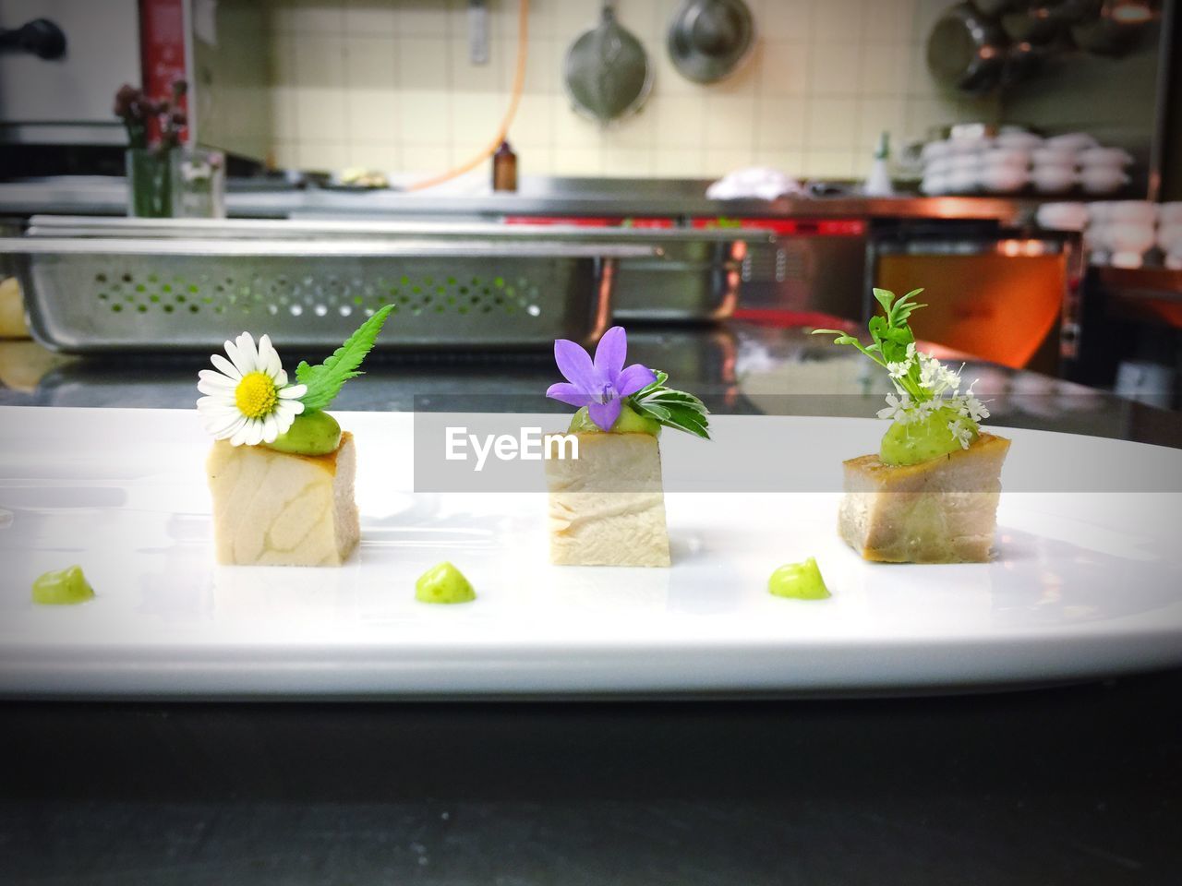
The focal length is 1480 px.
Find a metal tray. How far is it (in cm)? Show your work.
Position in the image: (638, 281)
Edges: (36, 216), (775, 240)
Size in the image = sqrt((775 - 36)**2 + (240 - 216)**2) = 739 px
Real size ~ 51.0 cm
Depth = focal length * real size / size in the image = 1480 * 51.0 / 739 = 102.1 cm
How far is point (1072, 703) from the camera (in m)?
0.521
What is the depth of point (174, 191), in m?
1.014
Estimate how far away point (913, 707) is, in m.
0.516
